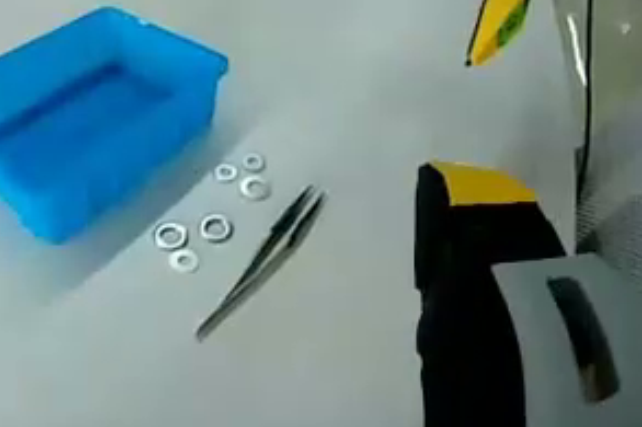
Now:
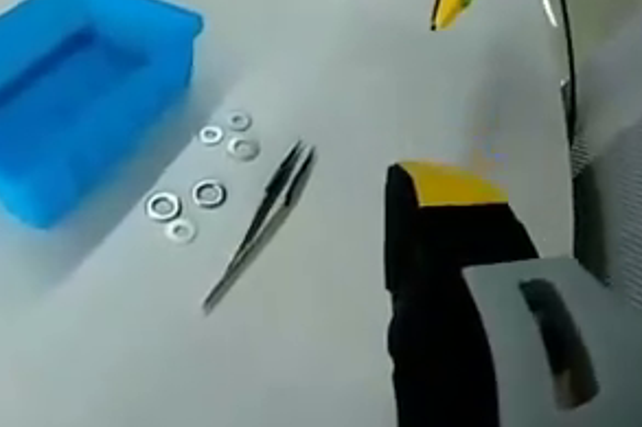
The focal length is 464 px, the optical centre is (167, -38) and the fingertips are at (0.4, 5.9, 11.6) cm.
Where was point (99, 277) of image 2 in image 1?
[104, 295]
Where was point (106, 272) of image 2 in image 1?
[111, 292]
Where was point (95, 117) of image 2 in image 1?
[116, 144]
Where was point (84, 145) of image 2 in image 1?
[104, 170]
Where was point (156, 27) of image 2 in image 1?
[183, 65]
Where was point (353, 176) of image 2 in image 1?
[364, 216]
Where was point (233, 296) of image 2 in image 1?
[228, 326]
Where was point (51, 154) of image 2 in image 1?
[71, 175]
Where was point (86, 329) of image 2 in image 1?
[84, 343]
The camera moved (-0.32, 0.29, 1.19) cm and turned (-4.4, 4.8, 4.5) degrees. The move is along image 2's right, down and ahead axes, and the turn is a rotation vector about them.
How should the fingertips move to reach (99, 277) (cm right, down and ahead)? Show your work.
In image 1: (104, 295)
Lens distortion: too large to triangulate
Estimated depth ≈ 18.7 cm
Right of the camera ≈ -3.3 cm
Down from the camera ≈ 15.4 cm
Offset = (right, down, depth) − fingertips = (-3.3, 15.4, 18.7) − (0.4, 5.9, 11.6) = (-3.7, 9.5, 7.1) cm
Is that point where the fingertips would close? no
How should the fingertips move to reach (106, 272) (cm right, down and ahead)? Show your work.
In image 1: (111, 292)
Lens distortion: too large to triangulate
Estimated depth ≈ 19.0 cm
Right of the camera ≈ -3.0 cm
Down from the camera ≈ 15.3 cm
Offset = (right, down, depth) − fingertips = (-3.0, 15.3, 19.0) − (0.4, 5.9, 11.6) = (-3.4, 9.4, 7.4) cm
Is that point where the fingertips would close? no
